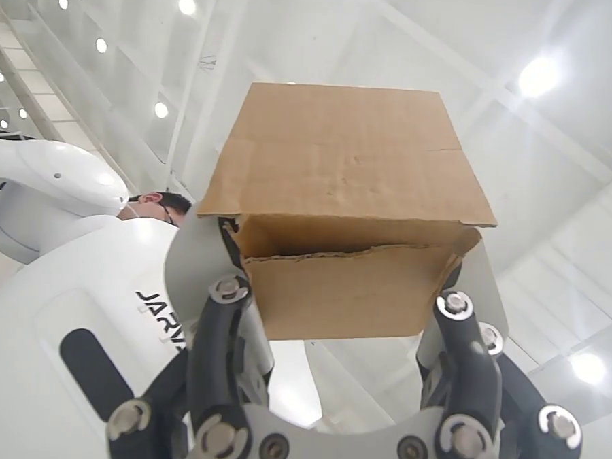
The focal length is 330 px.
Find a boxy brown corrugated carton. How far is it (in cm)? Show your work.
Location: (355, 196)
Edge pixels: (198, 208), (495, 220)
Size in pixels = sqrt((495 - 198)^2 + (220 - 208)^2) = 297 px
Real size: about 8.7 cm
Distance = focal length * real size / size in pixels = 330 * 8.7 / 297 = 9.7 cm
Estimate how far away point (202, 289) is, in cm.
9.0
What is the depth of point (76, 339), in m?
0.212
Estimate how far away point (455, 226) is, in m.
0.096
